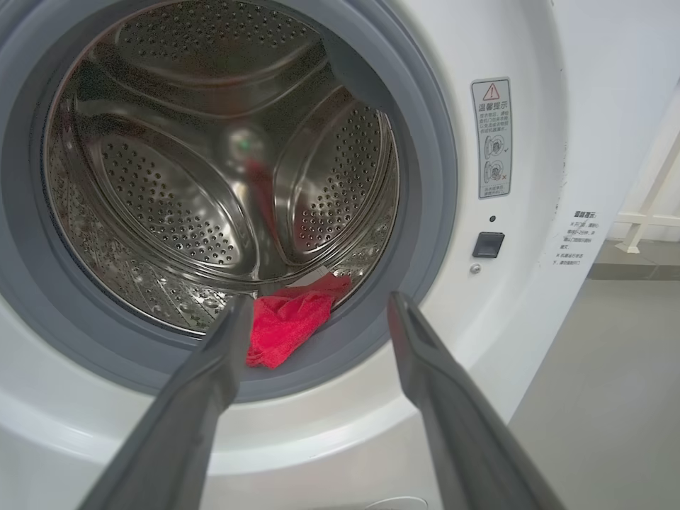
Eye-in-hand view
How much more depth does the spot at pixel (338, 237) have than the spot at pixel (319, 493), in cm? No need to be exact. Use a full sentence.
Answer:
Seen from the camera, the spot at pixel (338, 237) lies further off than the spot at pixel (319, 493) by about 23 centimetres.
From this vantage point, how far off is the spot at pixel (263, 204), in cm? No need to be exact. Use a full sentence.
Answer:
The spot at pixel (263, 204) is at a depth of 56 centimetres.
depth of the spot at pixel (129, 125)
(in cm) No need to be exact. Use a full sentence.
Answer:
From the lens, the spot at pixel (129, 125) is about 44 centimetres away.
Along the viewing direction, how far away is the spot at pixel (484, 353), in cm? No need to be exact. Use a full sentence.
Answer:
In this image, the depth of the spot at pixel (484, 353) is roughly 32 centimetres.
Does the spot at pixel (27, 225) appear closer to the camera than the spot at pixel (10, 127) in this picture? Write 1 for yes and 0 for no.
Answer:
0
